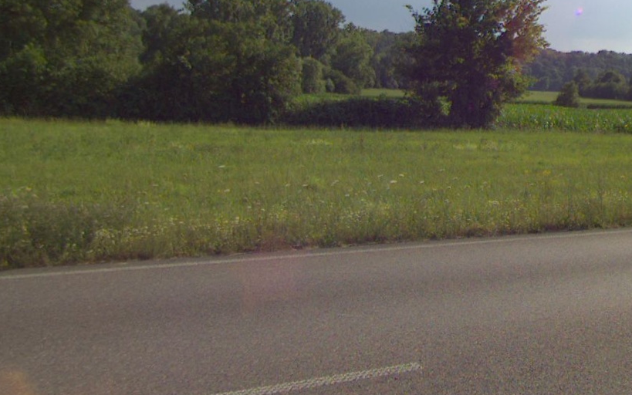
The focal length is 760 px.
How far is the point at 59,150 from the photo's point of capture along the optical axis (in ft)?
56.7

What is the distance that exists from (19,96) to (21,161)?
85.2 ft

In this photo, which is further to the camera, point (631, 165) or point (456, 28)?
point (456, 28)

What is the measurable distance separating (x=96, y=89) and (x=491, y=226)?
3202 centimetres

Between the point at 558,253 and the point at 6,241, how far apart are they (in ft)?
18.0

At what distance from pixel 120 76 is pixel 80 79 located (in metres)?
1.82

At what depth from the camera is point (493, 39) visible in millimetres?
40022

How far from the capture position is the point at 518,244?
862 centimetres

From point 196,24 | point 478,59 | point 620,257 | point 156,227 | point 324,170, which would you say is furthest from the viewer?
point 478,59

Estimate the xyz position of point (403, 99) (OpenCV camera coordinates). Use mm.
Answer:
(4784, -5081, 40778)

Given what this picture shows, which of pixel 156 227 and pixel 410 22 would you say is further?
pixel 410 22

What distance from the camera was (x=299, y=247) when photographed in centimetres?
841

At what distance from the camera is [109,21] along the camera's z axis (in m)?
43.8

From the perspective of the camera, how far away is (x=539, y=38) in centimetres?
4011

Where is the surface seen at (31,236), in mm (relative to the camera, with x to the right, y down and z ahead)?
(-2751, 343, 8147)

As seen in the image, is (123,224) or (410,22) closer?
(123,224)

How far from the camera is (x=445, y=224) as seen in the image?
32.2 feet

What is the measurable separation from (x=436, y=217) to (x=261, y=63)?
1212 inches

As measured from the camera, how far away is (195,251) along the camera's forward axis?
26.9 feet

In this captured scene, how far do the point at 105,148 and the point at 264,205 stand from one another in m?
8.33

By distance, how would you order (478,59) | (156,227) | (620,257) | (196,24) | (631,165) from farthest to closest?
1. (478,59)
2. (196,24)
3. (631,165)
4. (156,227)
5. (620,257)

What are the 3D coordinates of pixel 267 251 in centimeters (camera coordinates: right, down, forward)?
(-48, 54, 820)

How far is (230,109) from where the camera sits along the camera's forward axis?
39.2 metres
